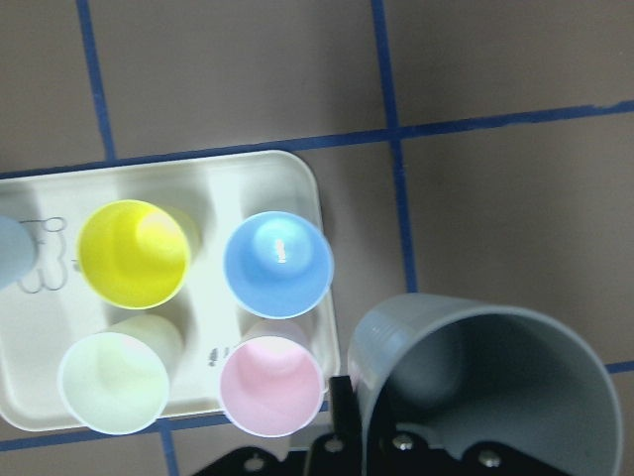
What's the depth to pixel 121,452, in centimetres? I'd estimate 42 cm.
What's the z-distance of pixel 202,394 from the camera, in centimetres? It's 41 cm away.
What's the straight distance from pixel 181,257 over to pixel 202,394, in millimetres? Close to 128 mm.
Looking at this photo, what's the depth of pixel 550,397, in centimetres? Maybe 17 cm.
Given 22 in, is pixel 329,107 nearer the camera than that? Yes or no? yes
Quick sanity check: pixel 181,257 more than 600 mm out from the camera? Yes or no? no
